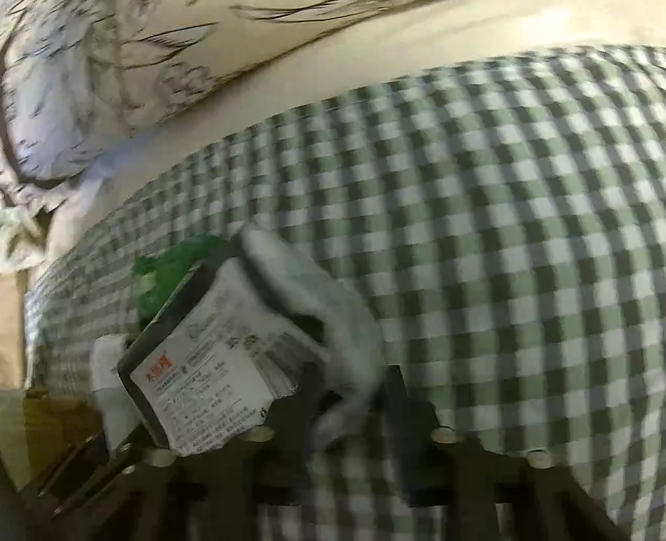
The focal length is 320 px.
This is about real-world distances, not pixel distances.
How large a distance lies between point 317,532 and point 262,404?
69 mm

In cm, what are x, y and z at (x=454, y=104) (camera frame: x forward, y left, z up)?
(13.5, -5.8, 8.2)

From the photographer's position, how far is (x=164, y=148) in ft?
0.794

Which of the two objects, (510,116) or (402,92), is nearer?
(510,116)

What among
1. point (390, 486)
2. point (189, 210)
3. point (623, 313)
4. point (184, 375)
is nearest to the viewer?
point (623, 313)

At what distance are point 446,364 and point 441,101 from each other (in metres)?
0.123

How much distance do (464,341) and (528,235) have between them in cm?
4.9

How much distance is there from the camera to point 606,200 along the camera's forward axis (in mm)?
96

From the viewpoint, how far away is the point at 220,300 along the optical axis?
0.130m

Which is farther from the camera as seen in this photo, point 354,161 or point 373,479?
point 354,161

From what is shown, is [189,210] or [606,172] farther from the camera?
[189,210]

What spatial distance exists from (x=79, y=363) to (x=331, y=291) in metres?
0.289

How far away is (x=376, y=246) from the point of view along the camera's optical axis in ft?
0.452

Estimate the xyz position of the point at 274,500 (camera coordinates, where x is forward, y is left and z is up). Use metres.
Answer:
(0.065, 0.016, -0.057)

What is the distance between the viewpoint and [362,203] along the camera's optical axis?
14.5 centimetres

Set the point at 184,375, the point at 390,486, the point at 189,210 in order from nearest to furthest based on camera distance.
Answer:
1. the point at 390,486
2. the point at 184,375
3. the point at 189,210

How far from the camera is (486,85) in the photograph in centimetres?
12.9

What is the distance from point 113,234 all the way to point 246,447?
0.257m

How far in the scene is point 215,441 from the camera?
0.414 ft

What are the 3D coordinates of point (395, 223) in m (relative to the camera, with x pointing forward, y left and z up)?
(0.136, -0.027, 0.021)

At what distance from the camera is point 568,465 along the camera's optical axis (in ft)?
0.260

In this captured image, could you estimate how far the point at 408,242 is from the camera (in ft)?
0.432

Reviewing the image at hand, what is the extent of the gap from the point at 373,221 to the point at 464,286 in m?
0.049
